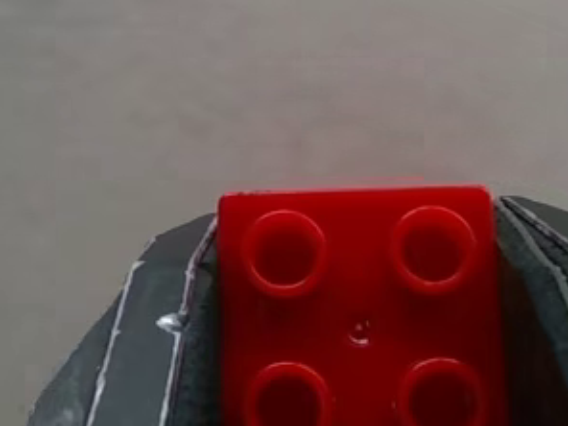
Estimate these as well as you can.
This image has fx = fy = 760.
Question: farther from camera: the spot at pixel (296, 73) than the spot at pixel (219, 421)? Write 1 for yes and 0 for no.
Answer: 1

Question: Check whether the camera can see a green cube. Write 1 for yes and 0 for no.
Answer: 0

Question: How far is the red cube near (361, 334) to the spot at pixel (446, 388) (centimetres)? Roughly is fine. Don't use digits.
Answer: One centimetre.

